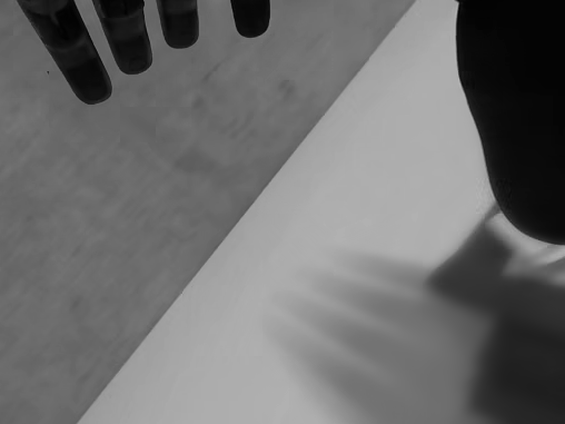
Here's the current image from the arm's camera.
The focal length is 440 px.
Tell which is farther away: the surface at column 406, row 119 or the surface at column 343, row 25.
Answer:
the surface at column 343, row 25
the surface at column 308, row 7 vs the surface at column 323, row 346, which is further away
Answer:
Probably the surface at column 308, row 7.
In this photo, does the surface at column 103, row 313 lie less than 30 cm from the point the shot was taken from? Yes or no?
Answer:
No
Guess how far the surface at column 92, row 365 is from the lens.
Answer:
About 56.8 cm.
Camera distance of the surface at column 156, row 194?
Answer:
The depth is 59.2 cm.
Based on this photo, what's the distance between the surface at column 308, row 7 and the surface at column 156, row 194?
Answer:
Close to 37.0 cm.
